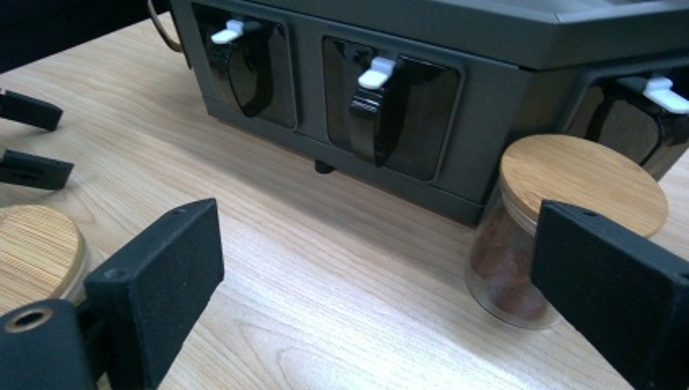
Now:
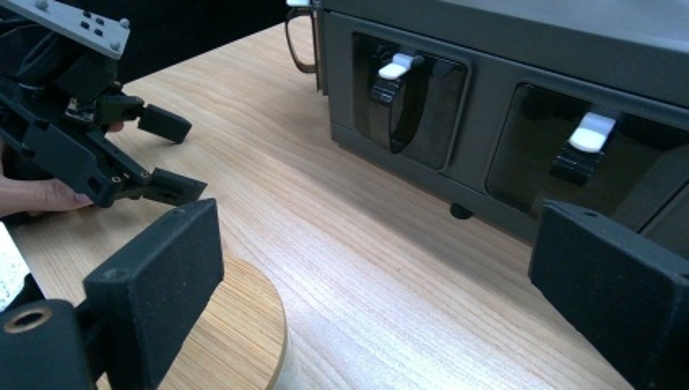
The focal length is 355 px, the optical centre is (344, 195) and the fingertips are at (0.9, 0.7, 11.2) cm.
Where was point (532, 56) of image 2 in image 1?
[328, 11]
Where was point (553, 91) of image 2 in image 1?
[349, 41]
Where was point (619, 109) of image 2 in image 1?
[398, 52]
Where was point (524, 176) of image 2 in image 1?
[345, 121]
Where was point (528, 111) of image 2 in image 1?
[338, 61]
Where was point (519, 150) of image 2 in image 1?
[339, 98]
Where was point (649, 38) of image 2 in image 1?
out of view
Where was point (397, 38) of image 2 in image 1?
[227, 5]
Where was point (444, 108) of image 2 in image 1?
[281, 68]
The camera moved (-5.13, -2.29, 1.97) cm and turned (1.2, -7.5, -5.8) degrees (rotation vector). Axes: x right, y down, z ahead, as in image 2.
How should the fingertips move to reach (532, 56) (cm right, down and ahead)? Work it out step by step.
Match in image 1: (328, 11)
Lens distortion: small
Without the rotation = (328, 11) rotated by (-1.2, 7.5, 5.8) degrees = (393, 21)
Parallax in x = 393 - 532 = -139 px
Pixels from centre = 393 - 344 = 49 px
Depth = (focal length · move right - pixels from centre · move ahead) / parallax = (355 · (-5.13) - 49 · 1.97) / (-139) = (-1821.15 - 96.53) / (-139) = -1917.68 / (-139) = 13.8 cm
Right of the camera = (x - centre x) · depth / focal length = (532 - 344) · 13.8 / 355 = 7.3 cm
Down from the camera = (y - centre y) · depth / focal length = (56 - 195) · 13.8 / 355 = -5.4 cm
Offset = (right, down, depth) - fingertips = (7.3, -5.4, 13.8) - (0.9, 0.7, 11.2) = (6.4, -6.1, 2.6) cm
If I closed now, would that point be between the fingertips? no
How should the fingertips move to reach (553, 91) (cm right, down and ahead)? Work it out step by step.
Match in image 1: (349, 41)
Lens distortion: small
Without the rotation = (349, 41) rotated by (-1.2, 7.5, 5.8) degrees = (411, 51)
Parallax in x = 411 - 553 = -142 px
Pixels from centre = 411 - 344 = 67 px
Depth = (focal length · move right - pixels from centre · move ahead) / parallax = (355 · (-5.13) - 67 · 1.97) / (-142) = (-1821.15 - 131.99) / (-142) = -1953.14 / (-142) = 13.8 cm
Right of the camera = (x - centre x) · depth / focal length = (553 - 344) · 13.8 / 355 = 8.1 cm
Down from the camera = (y - centre y) · depth / focal length = (91 - 195) · 13.8 / 355 = -4.0 cm
Offset = (right, down, depth) - fingertips = (8.1, -4.0, 13.8) - (0.9, 0.7, 11.2) = (7.2, -4.7, 2.6) cm
If I closed now, would that point be between the fingertips? no
